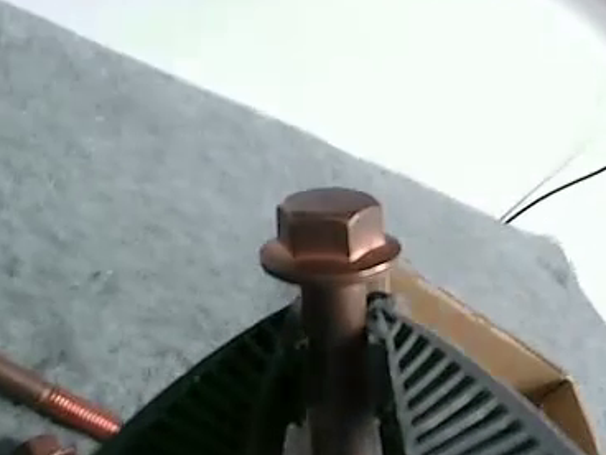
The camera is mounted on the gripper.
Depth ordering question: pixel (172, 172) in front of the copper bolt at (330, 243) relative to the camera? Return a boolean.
false
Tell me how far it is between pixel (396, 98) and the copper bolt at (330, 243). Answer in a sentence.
The real-world distance between pixel (396, 98) and the copper bolt at (330, 243) is approximately 20.4 inches.
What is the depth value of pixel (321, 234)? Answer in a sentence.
The picture puts pixel (321, 234) at a depth of 4.3 inches.
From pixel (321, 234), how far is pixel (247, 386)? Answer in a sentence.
The real-world distance between pixel (321, 234) and pixel (247, 386) is approximately 1.0 inches.
